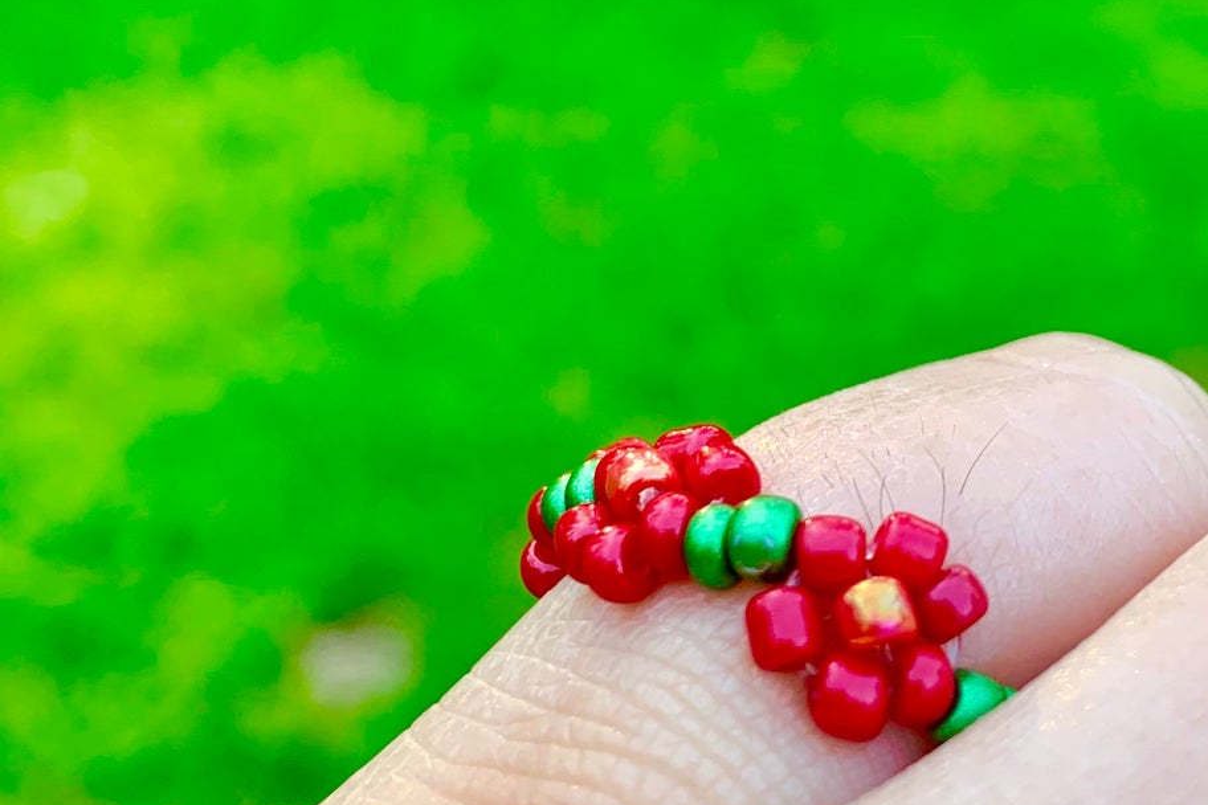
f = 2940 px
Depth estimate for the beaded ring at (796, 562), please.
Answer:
11.3 centimetres
